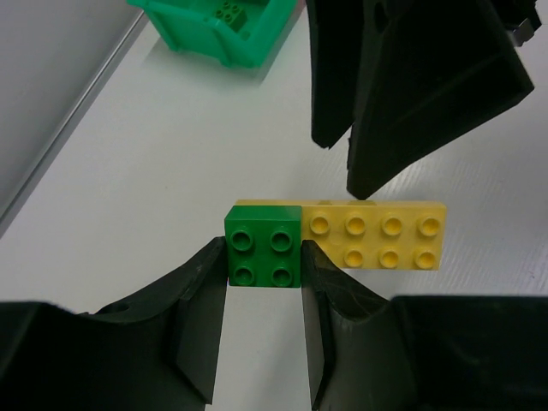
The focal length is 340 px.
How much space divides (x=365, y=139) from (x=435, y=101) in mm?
30

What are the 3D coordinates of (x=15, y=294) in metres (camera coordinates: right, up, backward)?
(-0.323, -0.104, -0.409)

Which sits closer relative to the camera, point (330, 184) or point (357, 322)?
point (357, 322)

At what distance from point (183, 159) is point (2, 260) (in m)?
0.273

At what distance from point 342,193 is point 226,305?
0.169 meters

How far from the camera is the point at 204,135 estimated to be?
418 millimetres

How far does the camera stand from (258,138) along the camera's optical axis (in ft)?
1.311

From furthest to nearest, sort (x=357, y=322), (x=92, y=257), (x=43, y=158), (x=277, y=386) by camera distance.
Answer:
(x=43, y=158) → (x=92, y=257) → (x=277, y=386) → (x=357, y=322)

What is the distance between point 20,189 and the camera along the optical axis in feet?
1.561

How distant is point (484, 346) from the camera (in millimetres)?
31

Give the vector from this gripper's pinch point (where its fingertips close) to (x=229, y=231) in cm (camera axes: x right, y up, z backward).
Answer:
(-1.3, 0.7, 1.3)

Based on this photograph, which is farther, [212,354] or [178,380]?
[212,354]

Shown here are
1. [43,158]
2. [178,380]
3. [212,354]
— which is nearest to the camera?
[178,380]

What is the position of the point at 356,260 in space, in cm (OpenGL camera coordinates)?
(3.7, -2.3, -15.3)

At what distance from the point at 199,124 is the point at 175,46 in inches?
5.02

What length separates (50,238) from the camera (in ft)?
1.386

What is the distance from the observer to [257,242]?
0.446 feet

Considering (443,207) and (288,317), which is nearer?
(443,207)

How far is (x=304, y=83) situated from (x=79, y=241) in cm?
34.0

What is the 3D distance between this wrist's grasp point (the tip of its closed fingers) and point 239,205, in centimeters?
2.1

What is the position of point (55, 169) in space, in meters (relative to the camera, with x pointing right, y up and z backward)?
(-0.303, 0.056, -0.454)

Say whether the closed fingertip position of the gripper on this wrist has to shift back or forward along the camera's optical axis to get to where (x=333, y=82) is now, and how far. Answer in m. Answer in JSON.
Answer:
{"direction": "forward", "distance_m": 0.030}

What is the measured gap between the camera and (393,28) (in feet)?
0.362

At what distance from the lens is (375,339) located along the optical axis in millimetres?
44

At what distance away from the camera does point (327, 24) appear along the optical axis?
0.532 feet

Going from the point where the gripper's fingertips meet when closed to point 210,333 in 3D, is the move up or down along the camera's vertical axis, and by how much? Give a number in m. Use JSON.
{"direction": "down", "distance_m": 0.023}
